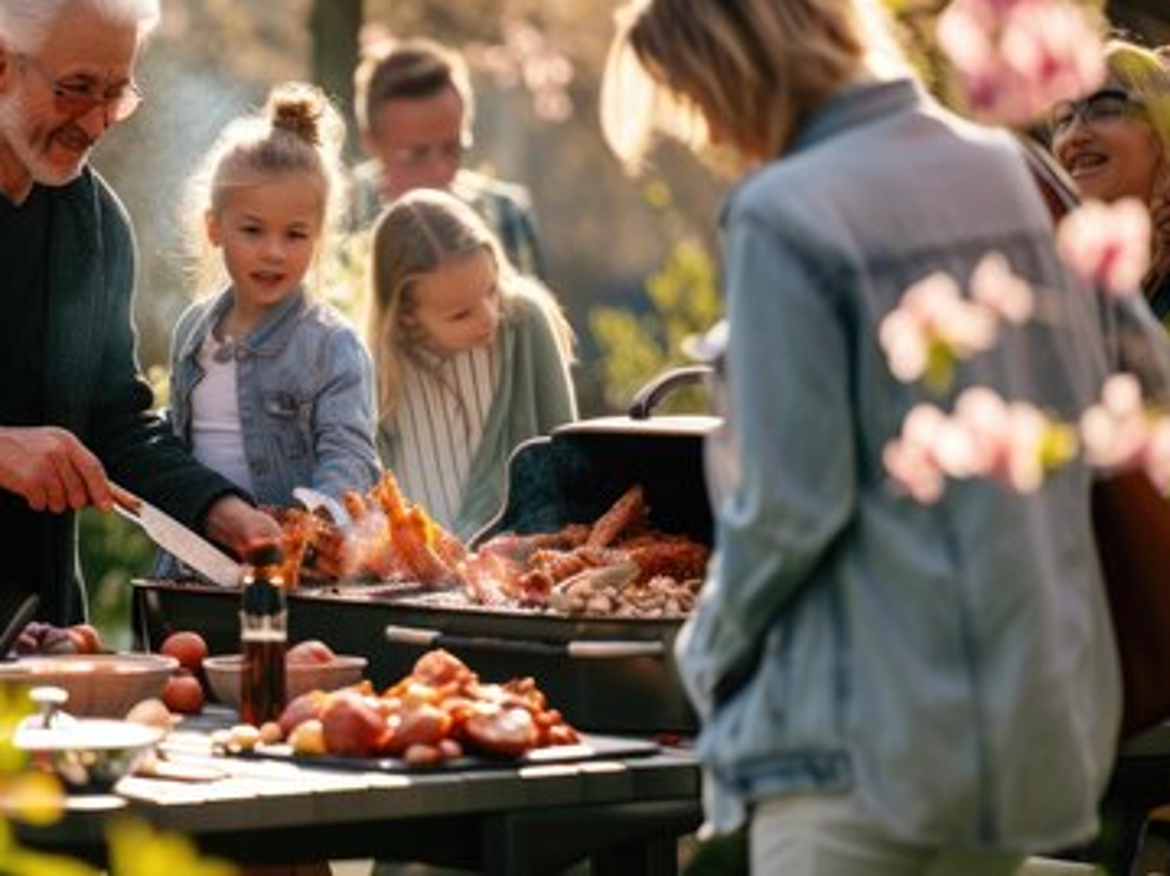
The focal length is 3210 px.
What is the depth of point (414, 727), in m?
4.453
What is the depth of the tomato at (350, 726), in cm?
445.3
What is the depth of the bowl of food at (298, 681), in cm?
499.2
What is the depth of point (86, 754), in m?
4.129
